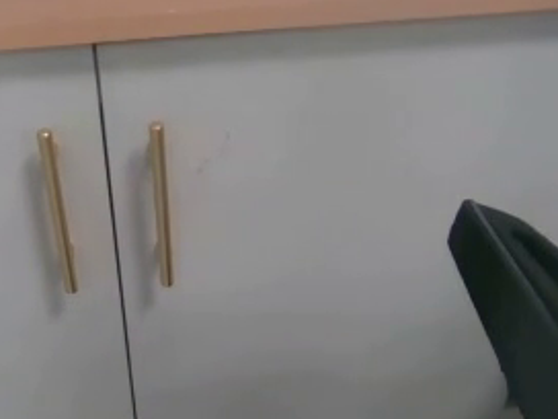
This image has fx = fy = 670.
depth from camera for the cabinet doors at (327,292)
59.8cm
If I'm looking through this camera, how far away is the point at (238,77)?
46.7cm
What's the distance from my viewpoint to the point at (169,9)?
43.2cm
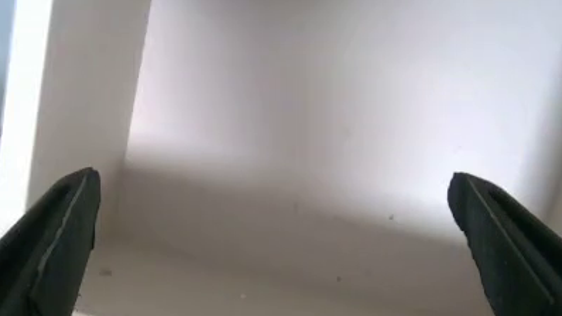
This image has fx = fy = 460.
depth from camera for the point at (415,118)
35.9cm
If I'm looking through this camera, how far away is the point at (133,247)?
36.0cm
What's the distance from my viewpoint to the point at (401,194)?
36.6cm
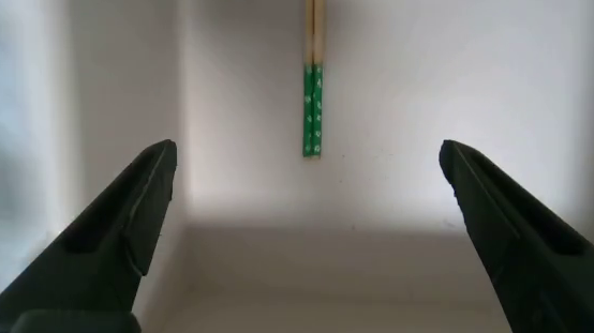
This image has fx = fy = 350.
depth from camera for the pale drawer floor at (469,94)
27.8cm
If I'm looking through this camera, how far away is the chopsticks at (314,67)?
27.7cm
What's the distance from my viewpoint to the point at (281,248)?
31.6cm
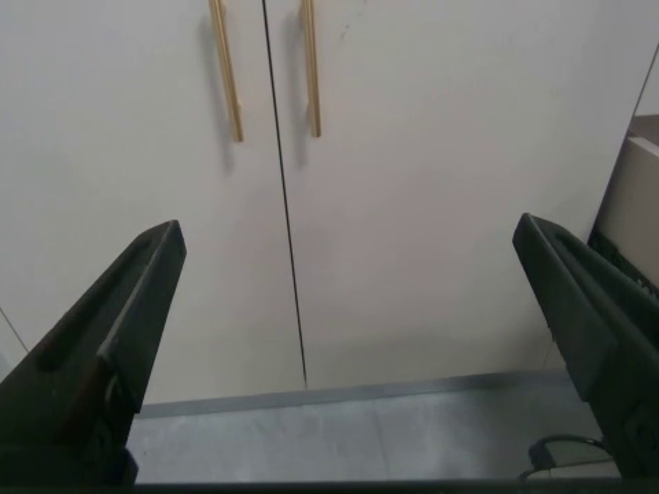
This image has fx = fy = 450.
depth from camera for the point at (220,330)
61.5cm
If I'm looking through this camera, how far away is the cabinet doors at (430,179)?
50.9cm
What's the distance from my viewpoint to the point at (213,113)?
44.1cm
